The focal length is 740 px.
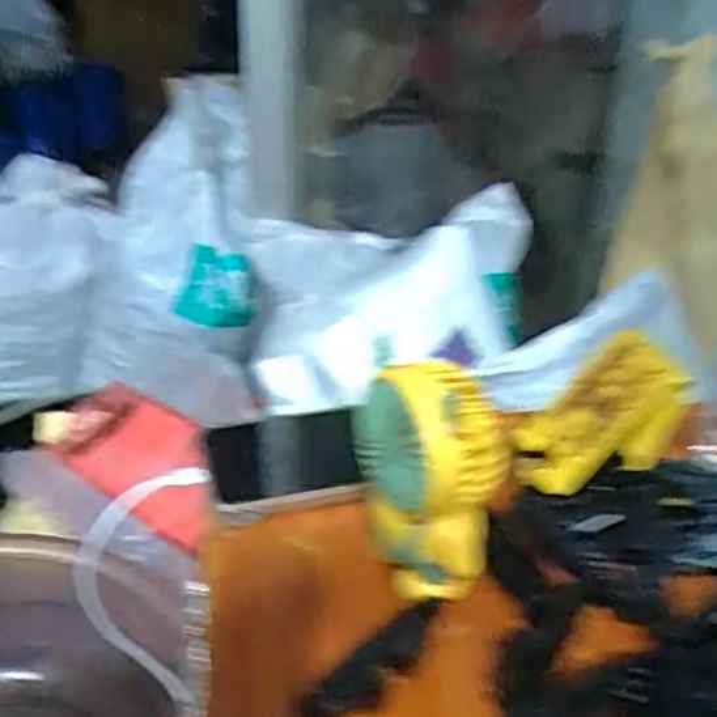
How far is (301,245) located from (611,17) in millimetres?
909

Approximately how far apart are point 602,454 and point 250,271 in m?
0.79

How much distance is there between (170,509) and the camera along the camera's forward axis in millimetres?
801

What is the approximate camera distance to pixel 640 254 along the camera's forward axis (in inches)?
40.55

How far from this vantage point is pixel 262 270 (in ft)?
3.59

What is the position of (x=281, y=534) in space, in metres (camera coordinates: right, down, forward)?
(-0.039, 0.090, 0.379)

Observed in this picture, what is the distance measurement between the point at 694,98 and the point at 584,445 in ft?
2.27

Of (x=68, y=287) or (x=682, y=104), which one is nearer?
(x=682, y=104)

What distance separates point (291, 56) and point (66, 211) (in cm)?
79.6

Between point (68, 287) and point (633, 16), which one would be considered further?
point (633, 16)

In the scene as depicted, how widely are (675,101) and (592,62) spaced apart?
2.394 feet

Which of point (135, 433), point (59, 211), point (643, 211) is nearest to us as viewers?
point (135, 433)

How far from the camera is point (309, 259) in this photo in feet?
3.50

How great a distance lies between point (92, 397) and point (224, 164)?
17.72 inches

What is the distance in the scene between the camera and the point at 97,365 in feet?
3.72

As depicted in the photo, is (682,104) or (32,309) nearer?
(682,104)

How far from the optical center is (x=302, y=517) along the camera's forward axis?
1.268 ft

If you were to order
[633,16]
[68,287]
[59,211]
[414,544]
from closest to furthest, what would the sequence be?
[414,544]
[68,287]
[59,211]
[633,16]

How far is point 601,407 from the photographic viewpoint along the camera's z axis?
397 millimetres

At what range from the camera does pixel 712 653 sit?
0.28 meters

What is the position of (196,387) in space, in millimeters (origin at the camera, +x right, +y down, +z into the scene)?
(-207, 38, 944)

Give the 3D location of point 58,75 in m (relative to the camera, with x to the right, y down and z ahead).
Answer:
(-1.042, -0.983, 2.559)

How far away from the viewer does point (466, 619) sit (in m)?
0.33
